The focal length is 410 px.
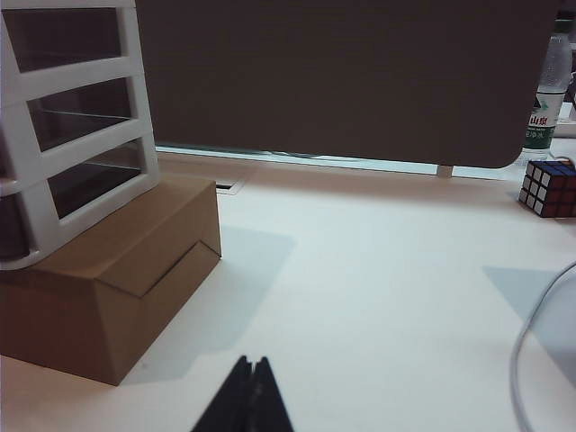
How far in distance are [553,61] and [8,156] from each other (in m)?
0.764

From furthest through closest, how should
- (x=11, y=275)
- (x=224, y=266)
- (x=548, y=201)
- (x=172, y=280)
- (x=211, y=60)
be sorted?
(x=211, y=60)
(x=548, y=201)
(x=224, y=266)
(x=172, y=280)
(x=11, y=275)

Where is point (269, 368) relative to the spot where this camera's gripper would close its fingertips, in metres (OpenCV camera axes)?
(-0.008, 0.075, 0.205)

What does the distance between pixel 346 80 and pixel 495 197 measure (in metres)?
0.283

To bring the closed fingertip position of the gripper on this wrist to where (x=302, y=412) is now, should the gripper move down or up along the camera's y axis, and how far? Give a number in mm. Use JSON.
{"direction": "down", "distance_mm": 97}

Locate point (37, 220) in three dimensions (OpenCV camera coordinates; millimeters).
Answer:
(-163, 4, 262)

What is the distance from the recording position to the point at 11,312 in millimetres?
284

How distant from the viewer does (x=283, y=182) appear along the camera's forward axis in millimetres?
652

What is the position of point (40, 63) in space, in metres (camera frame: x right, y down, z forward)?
(-0.163, -0.098, 0.266)

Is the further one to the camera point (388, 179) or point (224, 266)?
point (388, 179)

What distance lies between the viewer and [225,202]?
1.892 feet

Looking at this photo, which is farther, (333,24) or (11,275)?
(333,24)

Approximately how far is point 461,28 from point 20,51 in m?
0.526

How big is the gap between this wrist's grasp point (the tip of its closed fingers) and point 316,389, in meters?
0.221

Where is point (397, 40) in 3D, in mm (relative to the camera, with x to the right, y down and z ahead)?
(147, -247, 582)

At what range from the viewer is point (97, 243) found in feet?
0.966

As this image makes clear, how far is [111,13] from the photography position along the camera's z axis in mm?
307

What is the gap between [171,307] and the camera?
13.74 inches

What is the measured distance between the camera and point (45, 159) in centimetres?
26.5

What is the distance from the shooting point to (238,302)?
38.0cm

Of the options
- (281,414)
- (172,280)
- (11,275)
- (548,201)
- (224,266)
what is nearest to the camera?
(281,414)

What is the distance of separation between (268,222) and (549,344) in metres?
0.321

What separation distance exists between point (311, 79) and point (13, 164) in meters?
0.469

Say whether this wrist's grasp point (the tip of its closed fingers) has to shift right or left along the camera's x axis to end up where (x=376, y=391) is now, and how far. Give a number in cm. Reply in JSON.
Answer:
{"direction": "right", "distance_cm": 6.9}

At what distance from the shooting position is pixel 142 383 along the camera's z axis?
298mm

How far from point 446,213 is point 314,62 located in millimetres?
295

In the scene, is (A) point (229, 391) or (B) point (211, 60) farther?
(B) point (211, 60)
